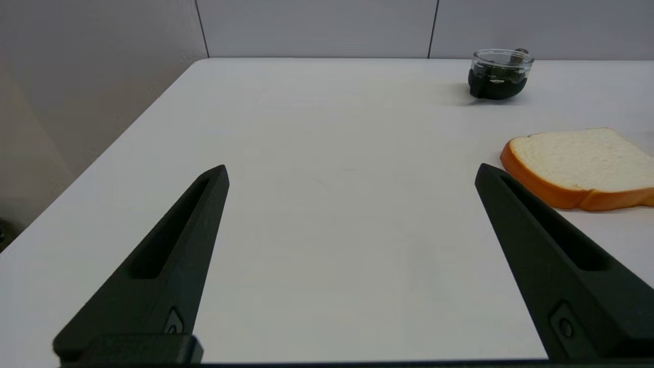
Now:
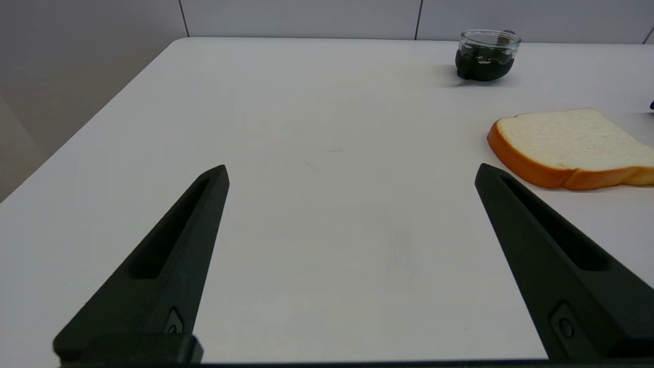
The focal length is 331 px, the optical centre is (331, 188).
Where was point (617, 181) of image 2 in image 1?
[635, 202]
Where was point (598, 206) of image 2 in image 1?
[615, 227]
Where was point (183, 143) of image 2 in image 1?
[203, 162]
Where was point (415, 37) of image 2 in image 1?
[428, 55]
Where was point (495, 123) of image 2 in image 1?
[508, 143]
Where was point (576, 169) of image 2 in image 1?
[591, 190]
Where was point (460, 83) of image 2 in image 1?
[472, 101]
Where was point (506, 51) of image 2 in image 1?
[519, 70]
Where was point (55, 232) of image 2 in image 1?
[84, 248]
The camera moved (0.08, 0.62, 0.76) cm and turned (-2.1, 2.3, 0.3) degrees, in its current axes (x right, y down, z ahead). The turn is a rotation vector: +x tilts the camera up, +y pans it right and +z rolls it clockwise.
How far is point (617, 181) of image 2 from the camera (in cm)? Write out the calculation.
Match in image 1: (635, 202)
Lens distortion: small
With the camera's turn undone = (635, 202) rotated by (2.1, -2.3, -0.3) degrees = (611, 188)
Shift in y = 188 - 181 = 7 px, too small to triangulate
Estimated depth ~ 28.9 cm
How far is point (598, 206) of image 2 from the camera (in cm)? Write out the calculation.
Match in image 1: (615, 227)
Lens distortion: small
With the camera's turn undone = (615, 227) rotated by (2.1, -2.3, -0.3) degrees = (592, 212)
Shift in x = 592 - 598 = -6 px, too small to triangulate
Estimated depth ~ 27.6 cm
